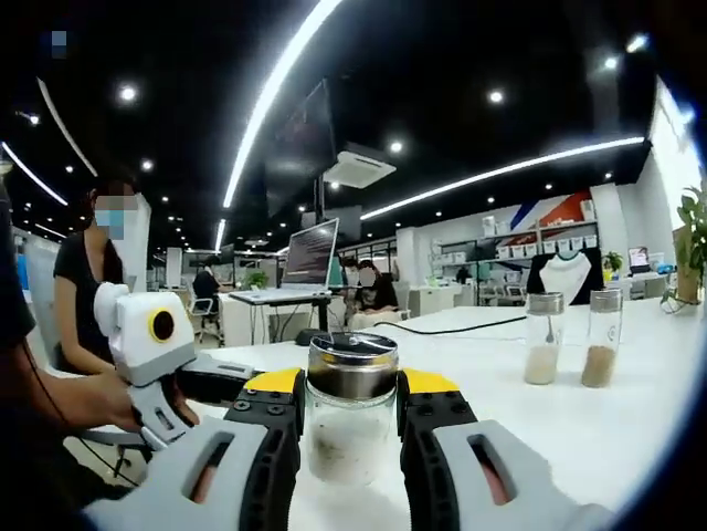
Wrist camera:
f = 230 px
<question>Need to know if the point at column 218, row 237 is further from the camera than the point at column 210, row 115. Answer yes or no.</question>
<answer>yes</answer>
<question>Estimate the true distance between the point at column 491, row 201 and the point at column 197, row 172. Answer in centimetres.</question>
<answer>Approximately 608 cm.</answer>
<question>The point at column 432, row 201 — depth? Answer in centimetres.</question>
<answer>About 513 cm from the camera.</answer>
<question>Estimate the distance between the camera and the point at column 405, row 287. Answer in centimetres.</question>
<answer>About 247 cm.</answer>
